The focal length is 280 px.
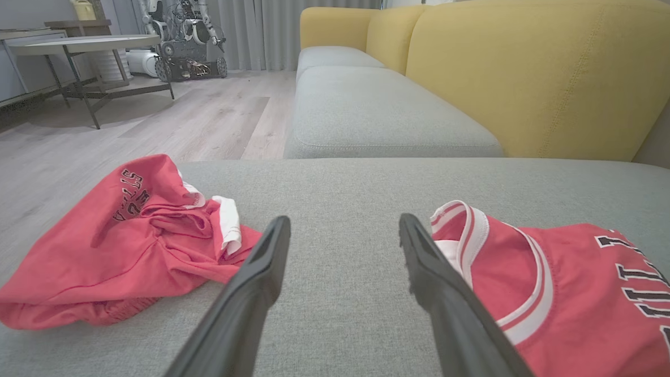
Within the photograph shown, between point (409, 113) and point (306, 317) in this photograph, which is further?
point (409, 113)

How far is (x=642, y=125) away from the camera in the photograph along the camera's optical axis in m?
0.604

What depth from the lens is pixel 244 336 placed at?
0.066 m

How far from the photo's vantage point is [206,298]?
23.7cm

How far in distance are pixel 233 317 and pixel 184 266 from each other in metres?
0.193

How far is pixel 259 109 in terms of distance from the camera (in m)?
2.034

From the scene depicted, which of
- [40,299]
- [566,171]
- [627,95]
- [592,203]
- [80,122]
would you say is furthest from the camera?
[80,122]

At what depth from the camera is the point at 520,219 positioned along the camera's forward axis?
0.323m

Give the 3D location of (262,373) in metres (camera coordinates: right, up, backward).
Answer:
(-0.051, -0.130, -0.188)

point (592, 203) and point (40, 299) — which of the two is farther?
point (592, 203)

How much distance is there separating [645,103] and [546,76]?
23.1 cm

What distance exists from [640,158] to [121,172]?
3.513 feet

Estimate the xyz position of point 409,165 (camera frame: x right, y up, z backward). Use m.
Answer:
(0.129, 0.040, -0.472)

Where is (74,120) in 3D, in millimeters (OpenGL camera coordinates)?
(-1651, 431, -1751)

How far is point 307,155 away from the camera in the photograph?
650mm

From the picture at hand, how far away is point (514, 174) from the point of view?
434 mm

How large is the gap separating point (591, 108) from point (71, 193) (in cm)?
165.2

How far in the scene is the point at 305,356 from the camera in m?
0.198

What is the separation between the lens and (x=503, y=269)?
222 millimetres

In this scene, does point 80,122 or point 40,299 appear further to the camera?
point 80,122

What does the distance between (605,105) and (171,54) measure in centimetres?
332.4

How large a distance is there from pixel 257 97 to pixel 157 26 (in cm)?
163.2

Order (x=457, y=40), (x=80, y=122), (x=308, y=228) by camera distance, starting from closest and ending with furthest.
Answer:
(x=308, y=228) → (x=457, y=40) → (x=80, y=122)
